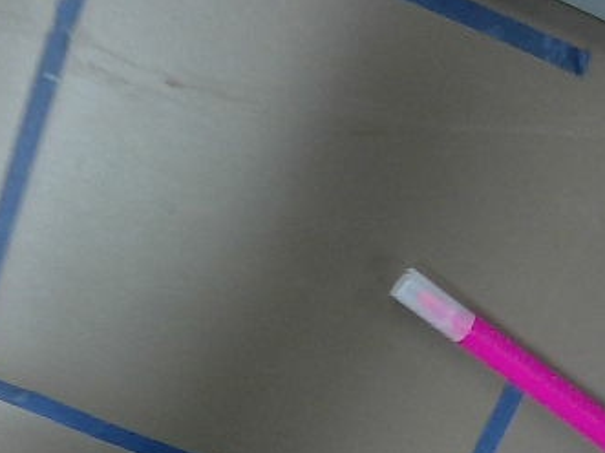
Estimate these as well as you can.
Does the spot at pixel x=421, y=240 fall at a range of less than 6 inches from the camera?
nope
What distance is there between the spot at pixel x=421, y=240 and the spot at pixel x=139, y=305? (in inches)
Somewhere around 5.1 inches.
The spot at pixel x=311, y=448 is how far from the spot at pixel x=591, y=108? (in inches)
My estimate is 7.9 inches.
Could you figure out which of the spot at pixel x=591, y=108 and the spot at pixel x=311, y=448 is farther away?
I'd go with the spot at pixel x=311, y=448.
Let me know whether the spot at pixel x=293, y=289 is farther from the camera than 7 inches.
yep
